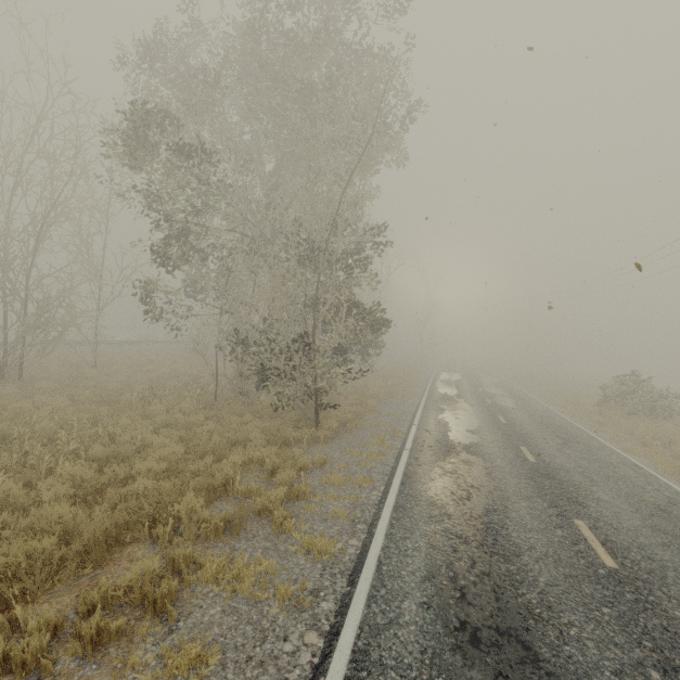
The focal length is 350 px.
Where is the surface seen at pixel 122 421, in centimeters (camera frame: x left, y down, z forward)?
(654, 245, 1043)

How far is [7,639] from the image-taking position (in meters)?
3.80

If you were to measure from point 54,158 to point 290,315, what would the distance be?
12.4 metres

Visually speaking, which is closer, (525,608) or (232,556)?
(525,608)

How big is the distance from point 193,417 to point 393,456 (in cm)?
684

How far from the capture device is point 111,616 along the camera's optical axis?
4135mm

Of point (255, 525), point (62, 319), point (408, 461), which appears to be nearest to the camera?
point (255, 525)

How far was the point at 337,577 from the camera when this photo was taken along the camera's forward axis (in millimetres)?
5083

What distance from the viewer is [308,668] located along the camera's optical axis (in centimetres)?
368

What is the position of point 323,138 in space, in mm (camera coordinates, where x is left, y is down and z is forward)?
(591, -7358, 12687)

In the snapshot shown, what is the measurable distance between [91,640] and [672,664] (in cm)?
630

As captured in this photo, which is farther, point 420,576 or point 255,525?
point 255,525

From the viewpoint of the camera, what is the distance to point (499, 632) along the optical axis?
4.08m

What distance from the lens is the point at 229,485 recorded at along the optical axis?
7.51 metres

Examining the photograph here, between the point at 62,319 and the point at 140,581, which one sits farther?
the point at 62,319

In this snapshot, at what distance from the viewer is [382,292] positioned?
29.0 metres

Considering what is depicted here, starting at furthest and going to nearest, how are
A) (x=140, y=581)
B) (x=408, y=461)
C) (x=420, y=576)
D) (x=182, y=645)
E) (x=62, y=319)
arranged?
(x=62, y=319) → (x=408, y=461) → (x=420, y=576) → (x=140, y=581) → (x=182, y=645)

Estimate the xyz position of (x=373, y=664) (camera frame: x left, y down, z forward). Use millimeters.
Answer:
(-352, 3396, 3629)

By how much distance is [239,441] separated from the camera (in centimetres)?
1035

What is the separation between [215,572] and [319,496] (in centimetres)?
293

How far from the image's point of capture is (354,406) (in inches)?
620
